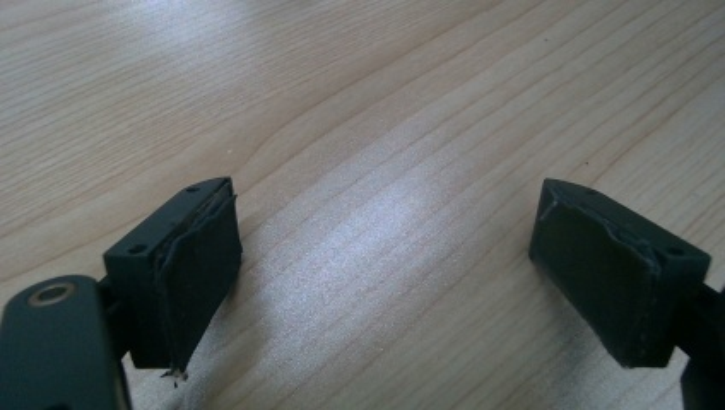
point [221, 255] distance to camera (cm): 8.4
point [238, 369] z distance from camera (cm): 9.1
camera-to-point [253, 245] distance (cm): 10.5
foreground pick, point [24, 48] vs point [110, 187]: point [110, 187]
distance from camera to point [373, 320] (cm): 9.7
